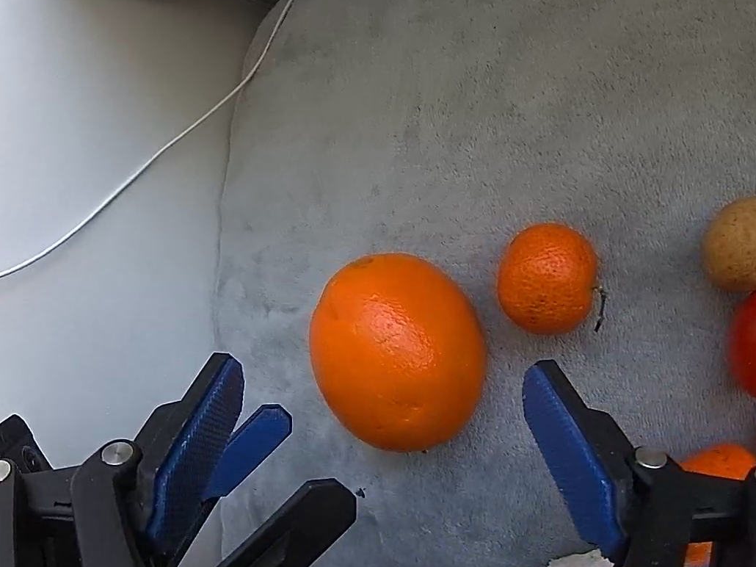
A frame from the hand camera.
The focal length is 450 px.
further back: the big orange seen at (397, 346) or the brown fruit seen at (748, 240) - The big orange
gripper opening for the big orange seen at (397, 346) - 60 mm
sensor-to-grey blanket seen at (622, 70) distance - 137 mm
